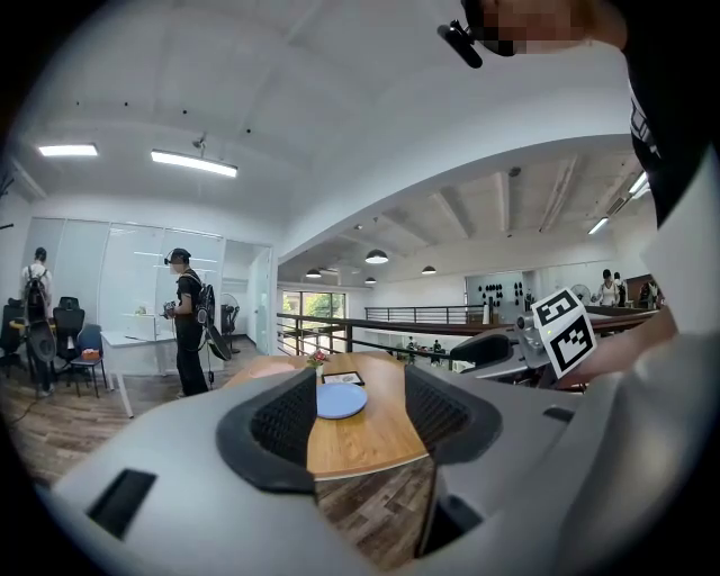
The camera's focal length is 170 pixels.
How long would a straight line from point (434, 223) to point (223, 217) be, in cm?
approx. 549 centimetres
How long would a straight line from point (397, 232) to point (248, 251) be, in cm?
approx. 424 centimetres
How long would a straight line from point (223, 219) to point (226, 302) be, in cm?
approx. 269 centimetres
Less than 600 centimetres between the lens and point (223, 219)? Yes or no?
yes
What's the depth of point (434, 223) in this frame, in cm?
approx. 493 centimetres
Can you see whether point (399, 216) or point (223, 217) is farther from the camera?
point (399, 216)
How far is point (226, 302) from where the picture was taken, in cm?
approx. 411 centimetres
